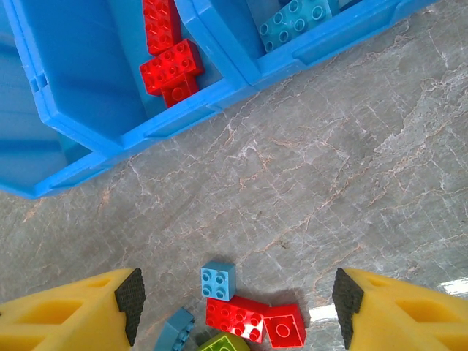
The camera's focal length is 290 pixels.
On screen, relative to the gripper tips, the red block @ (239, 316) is lower.
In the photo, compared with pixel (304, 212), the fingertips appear lower.
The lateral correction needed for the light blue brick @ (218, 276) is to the left.
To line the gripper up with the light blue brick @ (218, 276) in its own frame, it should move 0.020 metres left and 0.149 metres down.
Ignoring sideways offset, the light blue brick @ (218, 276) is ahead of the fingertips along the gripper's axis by 0.147 metres.
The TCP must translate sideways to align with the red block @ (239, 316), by 0.002 metres right.
